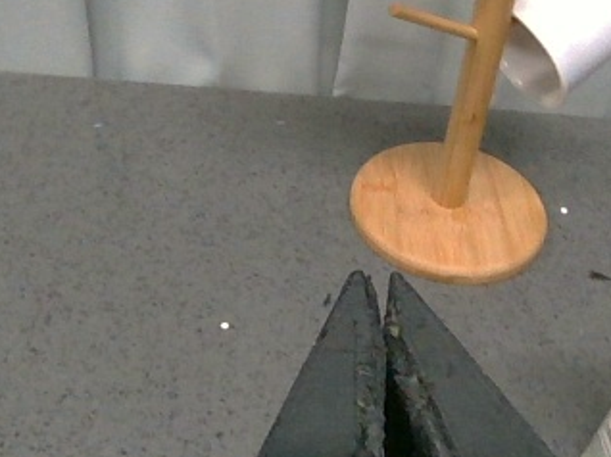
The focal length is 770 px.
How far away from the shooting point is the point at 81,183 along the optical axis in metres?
0.521

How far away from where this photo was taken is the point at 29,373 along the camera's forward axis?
403mm

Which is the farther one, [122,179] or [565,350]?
[122,179]

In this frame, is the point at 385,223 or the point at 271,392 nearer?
the point at 271,392

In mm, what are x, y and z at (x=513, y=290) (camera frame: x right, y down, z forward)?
(127, 37, 474)

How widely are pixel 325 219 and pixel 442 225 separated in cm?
7.6

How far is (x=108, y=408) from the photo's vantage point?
0.391m

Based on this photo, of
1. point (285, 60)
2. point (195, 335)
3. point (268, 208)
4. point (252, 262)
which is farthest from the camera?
point (285, 60)

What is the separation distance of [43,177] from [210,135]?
12.4 cm

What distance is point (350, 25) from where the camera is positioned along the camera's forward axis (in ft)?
1.866

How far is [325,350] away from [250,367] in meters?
0.341

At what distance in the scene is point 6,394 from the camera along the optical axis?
392 millimetres

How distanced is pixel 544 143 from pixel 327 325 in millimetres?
548

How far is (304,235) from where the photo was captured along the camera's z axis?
0.498 metres

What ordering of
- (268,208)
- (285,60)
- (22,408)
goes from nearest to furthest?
(22,408) → (268,208) → (285,60)

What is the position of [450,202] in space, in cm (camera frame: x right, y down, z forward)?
(9.5, -1.7, 50.6)

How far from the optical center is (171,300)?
447mm

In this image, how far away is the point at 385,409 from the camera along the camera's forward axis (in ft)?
0.284

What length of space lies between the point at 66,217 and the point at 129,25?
0.187 meters

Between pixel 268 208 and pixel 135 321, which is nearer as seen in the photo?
pixel 135 321

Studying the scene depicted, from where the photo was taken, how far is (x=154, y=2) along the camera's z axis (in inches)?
22.91

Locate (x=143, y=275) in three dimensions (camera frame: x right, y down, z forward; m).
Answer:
(-0.097, 0.028, 0.460)

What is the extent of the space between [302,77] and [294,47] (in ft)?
0.095
